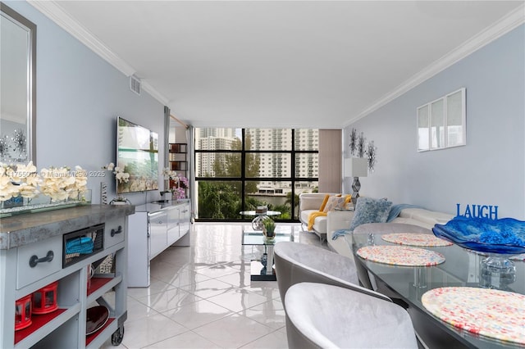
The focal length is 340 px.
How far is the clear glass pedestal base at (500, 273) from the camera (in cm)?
142.0
